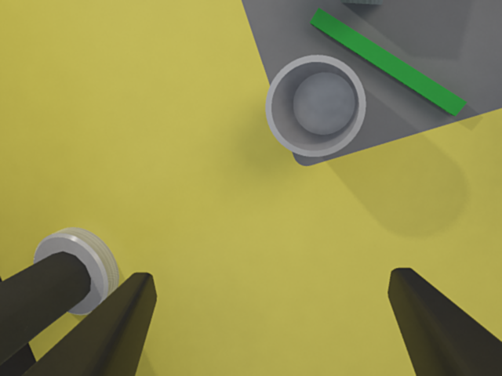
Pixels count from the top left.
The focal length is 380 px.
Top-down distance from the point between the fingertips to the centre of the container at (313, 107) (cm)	5.8
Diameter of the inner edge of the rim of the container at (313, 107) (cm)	5.4
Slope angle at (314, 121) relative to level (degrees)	0
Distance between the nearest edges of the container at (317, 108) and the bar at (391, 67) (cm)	1.4
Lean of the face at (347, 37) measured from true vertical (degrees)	90
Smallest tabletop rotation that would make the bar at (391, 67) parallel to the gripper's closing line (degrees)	34
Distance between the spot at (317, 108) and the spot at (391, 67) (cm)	5.8
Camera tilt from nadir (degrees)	22
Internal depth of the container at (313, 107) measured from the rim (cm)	5.5
